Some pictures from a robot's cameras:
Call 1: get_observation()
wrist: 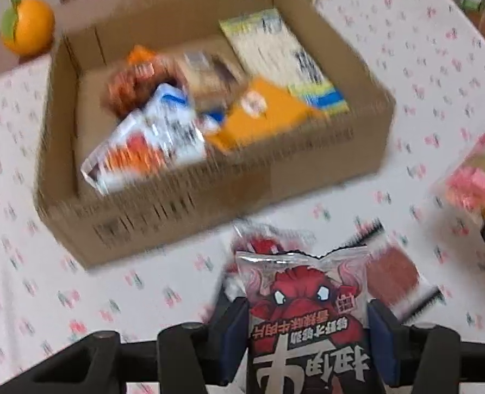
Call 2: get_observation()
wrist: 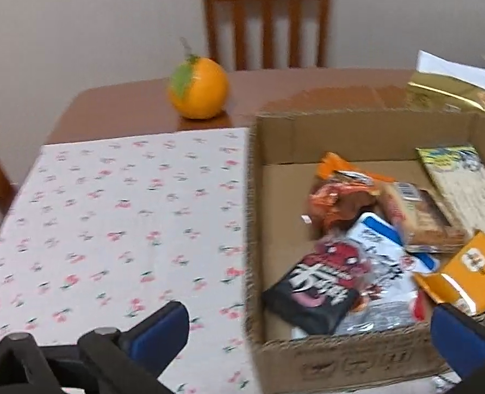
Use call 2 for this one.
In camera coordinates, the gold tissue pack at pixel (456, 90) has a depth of 44.5 cm.
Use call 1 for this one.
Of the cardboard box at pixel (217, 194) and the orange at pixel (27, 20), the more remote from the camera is the orange.
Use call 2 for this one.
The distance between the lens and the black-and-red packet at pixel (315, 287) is 26.9 cm.
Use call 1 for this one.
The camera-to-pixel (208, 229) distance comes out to 30.0 cm.
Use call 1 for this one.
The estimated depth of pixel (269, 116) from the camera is 30.1 cm.
